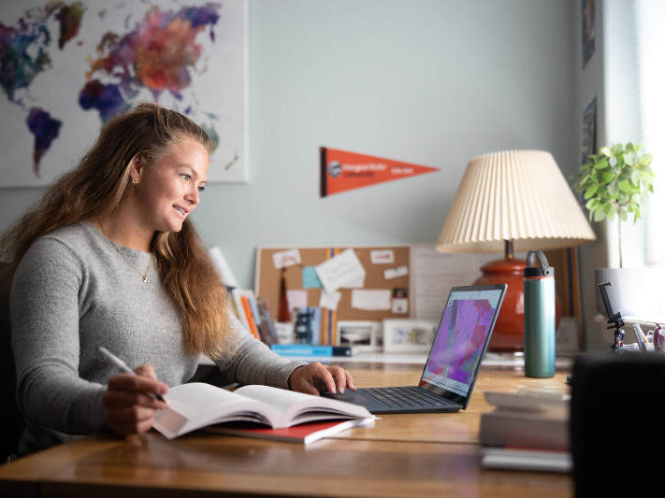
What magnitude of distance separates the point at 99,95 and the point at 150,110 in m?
1.30

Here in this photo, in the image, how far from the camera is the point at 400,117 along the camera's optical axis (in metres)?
2.27

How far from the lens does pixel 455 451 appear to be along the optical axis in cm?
68

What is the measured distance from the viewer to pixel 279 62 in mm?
2376

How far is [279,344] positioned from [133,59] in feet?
4.38

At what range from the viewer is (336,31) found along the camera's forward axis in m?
2.34

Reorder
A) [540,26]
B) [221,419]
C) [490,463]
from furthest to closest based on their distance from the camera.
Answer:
[540,26], [221,419], [490,463]

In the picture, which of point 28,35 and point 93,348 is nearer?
point 93,348

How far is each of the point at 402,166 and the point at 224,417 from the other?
64.3 inches

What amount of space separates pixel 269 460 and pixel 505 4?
2.07 metres

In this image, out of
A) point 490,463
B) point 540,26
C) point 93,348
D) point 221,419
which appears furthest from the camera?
point 540,26

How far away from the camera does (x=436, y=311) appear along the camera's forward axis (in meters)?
2.17

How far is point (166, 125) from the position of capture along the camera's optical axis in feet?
4.26

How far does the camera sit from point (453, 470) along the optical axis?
0.60m

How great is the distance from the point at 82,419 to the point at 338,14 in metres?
1.97

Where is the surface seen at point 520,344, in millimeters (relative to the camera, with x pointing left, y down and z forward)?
(-561, 284, 1761)

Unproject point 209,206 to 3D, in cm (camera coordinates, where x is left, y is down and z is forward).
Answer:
(50, -17, 238)

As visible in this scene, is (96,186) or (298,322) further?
(298,322)

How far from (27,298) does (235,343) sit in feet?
1.51

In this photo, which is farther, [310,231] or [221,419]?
[310,231]

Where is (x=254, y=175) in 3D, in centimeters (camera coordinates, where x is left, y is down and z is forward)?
(31, -30, 237)

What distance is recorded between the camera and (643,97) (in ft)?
5.52

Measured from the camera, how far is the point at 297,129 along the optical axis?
235cm
